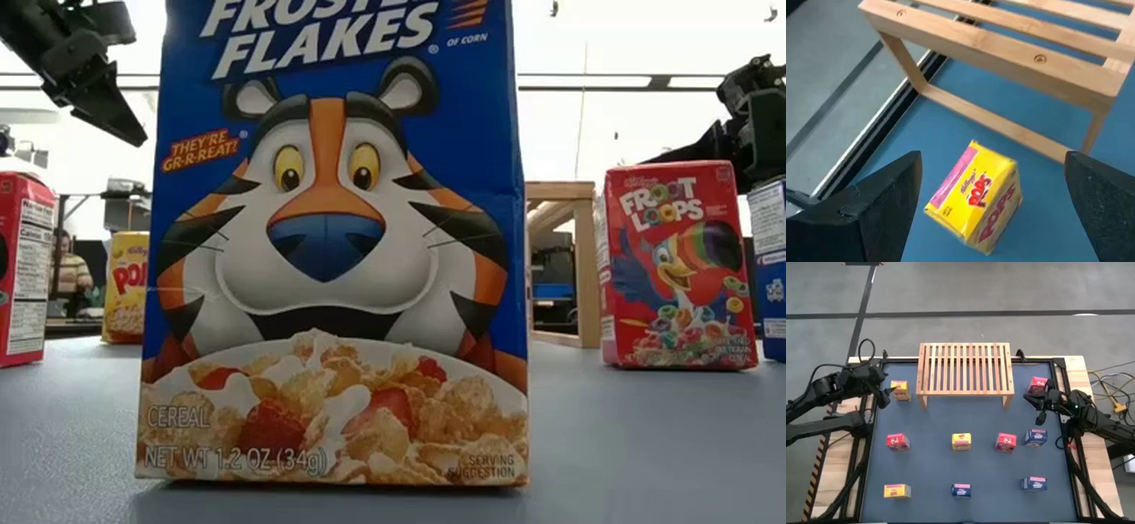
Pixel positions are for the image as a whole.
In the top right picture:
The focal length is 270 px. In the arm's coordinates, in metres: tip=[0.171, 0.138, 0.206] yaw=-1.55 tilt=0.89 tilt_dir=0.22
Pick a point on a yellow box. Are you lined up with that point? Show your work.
Yellow box: pixel (976, 198)
Spot straight below the gripper: (1026, 230)
Gap right in the image ~ -0.028 m
Gap up in the image ~ 0.008 m
Image right, in the arm's axes = (cos(yaw), sin(yaw)) = (cos(-1.55), sin(-1.55)) = (0.021, -1.000)
Image up, in the arm's axes = (-sin(yaw), cos(yaw)) = (1.000, 0.021)
Move = gap right * image right + gap up * image up = -0.028 * (0.021, -1.000) + 0.008 * (1.000, 0.021) = (0.007, 0.028) m
New position = tip + move = (0.171, 0.138) + (0.007, 0.028) = (0.178, 0.166) m
Distance to move = sqrt(0.007**2 + 0.028**2) = 0.029 m
Lined up (within 0.02 m)? 0.029 >= 0.02, so no
